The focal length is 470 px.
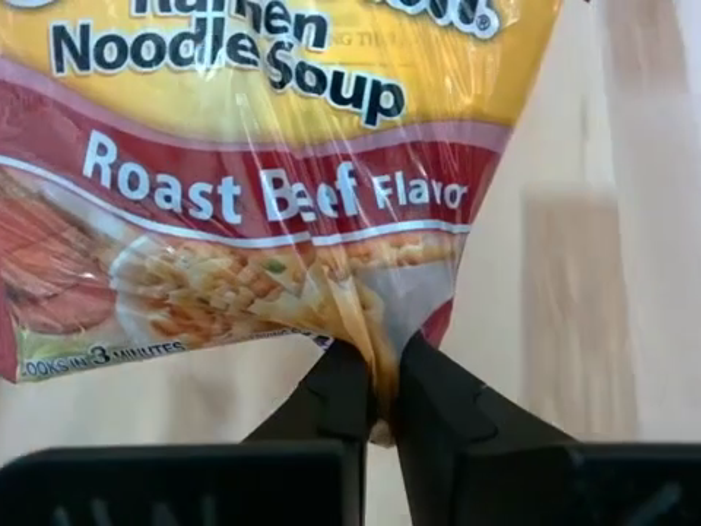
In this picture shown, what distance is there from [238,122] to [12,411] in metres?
0.24

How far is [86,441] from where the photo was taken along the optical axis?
9.04 inches

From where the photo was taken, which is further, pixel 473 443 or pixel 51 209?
pixel 51 209

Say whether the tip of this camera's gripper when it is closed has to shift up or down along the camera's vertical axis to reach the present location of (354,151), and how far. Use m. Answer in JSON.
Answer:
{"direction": "up", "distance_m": 0.042}

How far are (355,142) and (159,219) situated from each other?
0.04 m

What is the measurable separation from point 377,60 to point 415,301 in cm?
4.8

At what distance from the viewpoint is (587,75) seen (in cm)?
27.5

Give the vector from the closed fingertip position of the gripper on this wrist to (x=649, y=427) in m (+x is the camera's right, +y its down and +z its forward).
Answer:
(0.121, 0.050, 0.095)

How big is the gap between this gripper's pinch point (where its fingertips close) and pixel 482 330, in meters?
0.13

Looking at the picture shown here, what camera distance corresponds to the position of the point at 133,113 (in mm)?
91

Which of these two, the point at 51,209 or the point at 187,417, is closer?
the point at 51,209

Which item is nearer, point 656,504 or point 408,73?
point 656,504

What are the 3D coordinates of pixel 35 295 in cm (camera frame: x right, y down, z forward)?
(-6.5, 0.7, 9.5)

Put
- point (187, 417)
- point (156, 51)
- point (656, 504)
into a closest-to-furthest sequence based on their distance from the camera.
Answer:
point (656, 504)
point (156, 51)
point (187, 417)

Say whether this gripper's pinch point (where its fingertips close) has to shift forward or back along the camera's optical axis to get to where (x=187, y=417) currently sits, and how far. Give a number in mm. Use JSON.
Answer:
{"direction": "forward", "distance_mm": 120}

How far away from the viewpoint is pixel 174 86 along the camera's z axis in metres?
0.09

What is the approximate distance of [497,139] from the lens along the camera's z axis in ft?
0.33

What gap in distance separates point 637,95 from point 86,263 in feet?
0.95

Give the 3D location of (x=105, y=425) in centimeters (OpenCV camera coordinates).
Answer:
(-12.3, 8.2, 23.1)

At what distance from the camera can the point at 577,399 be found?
0.695 ft

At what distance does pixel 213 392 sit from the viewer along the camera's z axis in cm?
23.3

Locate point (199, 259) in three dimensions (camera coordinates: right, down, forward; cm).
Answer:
(-3.0, -0.1, 9.4)

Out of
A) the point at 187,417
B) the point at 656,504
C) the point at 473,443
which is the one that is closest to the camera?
the point at 656,504

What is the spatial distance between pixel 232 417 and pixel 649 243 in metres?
0.22

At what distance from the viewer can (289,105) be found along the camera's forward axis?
3.62 inches

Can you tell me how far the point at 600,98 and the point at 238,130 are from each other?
249 millimetres

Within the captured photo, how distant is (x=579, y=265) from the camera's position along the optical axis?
0.23m
